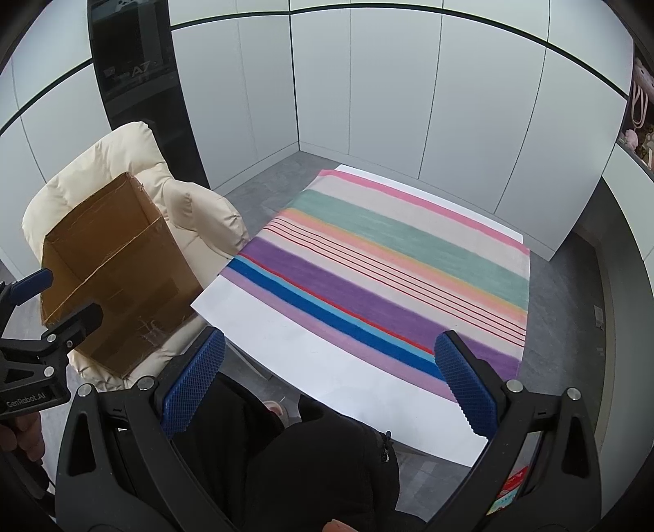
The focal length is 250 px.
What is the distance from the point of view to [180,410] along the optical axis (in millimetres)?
62

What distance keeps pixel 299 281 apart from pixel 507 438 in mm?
409

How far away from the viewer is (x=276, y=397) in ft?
2.300

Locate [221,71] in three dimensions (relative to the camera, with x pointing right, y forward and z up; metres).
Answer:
(-0.541, 0.924, 0.941)

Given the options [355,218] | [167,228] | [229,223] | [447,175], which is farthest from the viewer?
[447,175]

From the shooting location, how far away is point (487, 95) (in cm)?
76.2

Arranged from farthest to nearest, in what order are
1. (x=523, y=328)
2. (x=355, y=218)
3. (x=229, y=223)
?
1. (x=355, y=218)
2. (x=229, y=223)
3. (x=523, y=328)

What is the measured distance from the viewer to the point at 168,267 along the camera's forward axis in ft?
1.133

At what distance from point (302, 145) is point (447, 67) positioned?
1.159 meters

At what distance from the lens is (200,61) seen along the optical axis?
79.9cm

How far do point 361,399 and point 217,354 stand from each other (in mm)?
275

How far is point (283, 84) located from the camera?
1279 mm

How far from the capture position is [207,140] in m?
1.110

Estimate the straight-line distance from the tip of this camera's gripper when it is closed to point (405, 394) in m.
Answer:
0.260

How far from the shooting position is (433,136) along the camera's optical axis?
1.088 metres

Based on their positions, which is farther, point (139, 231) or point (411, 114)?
point (411, 114)

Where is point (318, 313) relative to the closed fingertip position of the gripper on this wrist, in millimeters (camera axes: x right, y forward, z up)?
(-18, 266, -52)

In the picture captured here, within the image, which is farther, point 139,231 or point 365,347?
point 139,231

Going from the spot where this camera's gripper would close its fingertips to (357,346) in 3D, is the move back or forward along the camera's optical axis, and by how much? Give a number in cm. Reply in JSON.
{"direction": "forward", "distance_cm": 23.0}

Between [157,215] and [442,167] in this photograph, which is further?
[442,167]

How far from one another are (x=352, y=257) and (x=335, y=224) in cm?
9.6

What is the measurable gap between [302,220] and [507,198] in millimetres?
1098

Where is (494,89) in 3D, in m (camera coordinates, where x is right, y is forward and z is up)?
(0.713, 0.719, 0.727)

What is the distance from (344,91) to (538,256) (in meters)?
1.441

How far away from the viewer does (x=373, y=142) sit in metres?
1.334

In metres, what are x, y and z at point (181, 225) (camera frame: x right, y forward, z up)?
(-0.393, 0.585, 0.087)

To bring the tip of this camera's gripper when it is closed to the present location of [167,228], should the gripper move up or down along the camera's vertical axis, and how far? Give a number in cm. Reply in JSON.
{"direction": "up", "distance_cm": 8.0}
